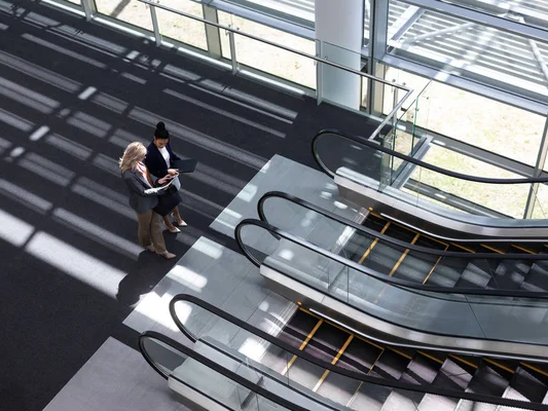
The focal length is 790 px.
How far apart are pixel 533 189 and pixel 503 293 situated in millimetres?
1888

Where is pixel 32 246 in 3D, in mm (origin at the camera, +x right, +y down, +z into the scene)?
(-2857, 480, 9266)

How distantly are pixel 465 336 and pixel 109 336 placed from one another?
3666 mm

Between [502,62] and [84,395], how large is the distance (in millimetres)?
6261

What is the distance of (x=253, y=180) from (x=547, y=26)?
392 centimetres

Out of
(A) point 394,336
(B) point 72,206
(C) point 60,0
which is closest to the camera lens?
(A) point 394,336

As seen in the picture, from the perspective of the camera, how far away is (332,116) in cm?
1067

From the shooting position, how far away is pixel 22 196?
32.2ft

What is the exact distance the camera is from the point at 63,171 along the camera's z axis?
10.1 m

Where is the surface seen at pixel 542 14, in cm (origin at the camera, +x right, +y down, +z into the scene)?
(308, -219, 907)

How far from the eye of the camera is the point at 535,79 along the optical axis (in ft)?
31.3

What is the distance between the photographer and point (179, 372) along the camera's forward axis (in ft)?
25.1

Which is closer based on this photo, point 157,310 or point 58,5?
point 157,310

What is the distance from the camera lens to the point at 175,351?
24.2 feet

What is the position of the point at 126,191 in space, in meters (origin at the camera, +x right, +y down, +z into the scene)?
(-1.83, -0.17, 9.79)

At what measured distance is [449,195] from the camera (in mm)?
8772

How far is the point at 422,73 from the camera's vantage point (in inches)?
405

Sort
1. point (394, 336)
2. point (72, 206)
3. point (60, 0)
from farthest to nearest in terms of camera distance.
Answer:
point (60, 0), point (72, 206), point (394, 336)

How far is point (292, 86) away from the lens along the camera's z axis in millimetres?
11090

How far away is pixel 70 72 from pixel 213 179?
324cm

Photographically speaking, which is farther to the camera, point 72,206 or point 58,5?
point 58,5

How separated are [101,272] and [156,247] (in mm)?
694

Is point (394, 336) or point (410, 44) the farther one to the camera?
point (410, 44)
